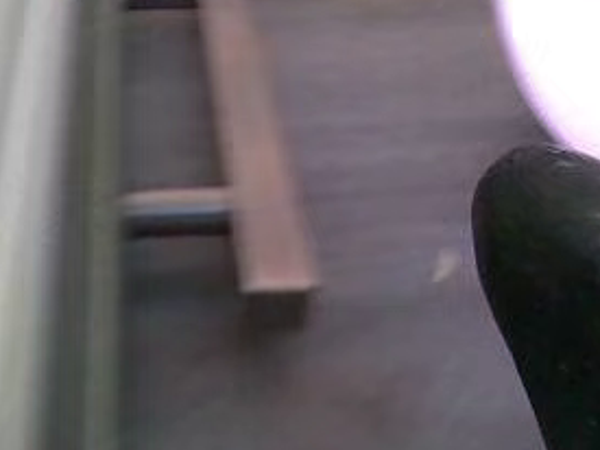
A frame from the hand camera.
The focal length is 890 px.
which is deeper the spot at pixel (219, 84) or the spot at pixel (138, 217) The spot at pixel (219, 84) is the more distant one.
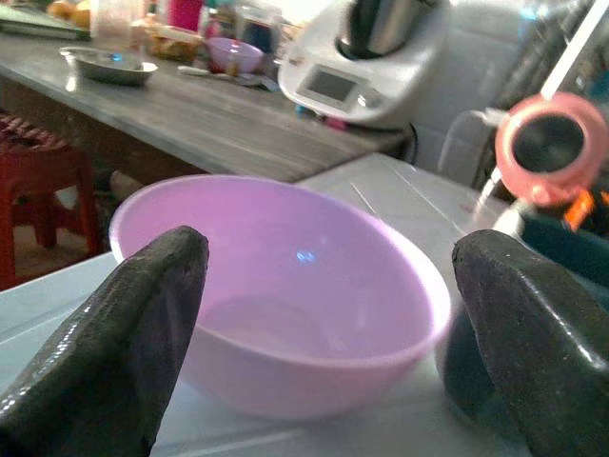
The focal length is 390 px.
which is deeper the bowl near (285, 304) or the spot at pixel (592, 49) The spot at pixel (592, 49) is the more distant one.
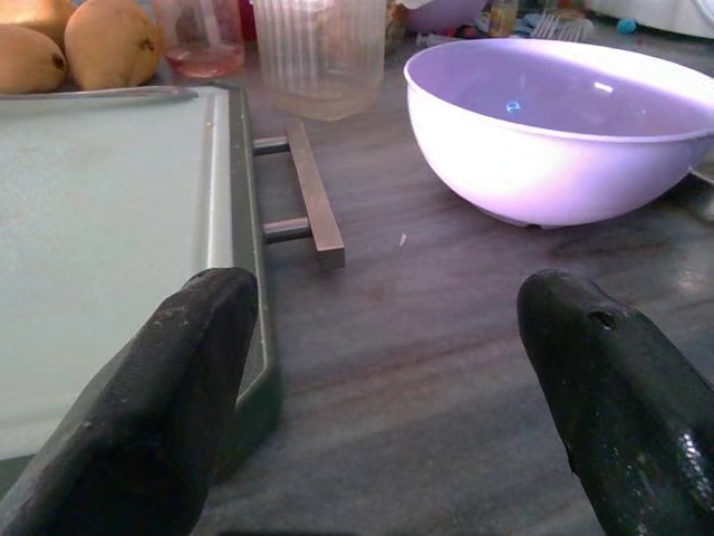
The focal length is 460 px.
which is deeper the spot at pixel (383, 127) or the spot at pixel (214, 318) The spot at pixel (383, 127) is the more distant one.
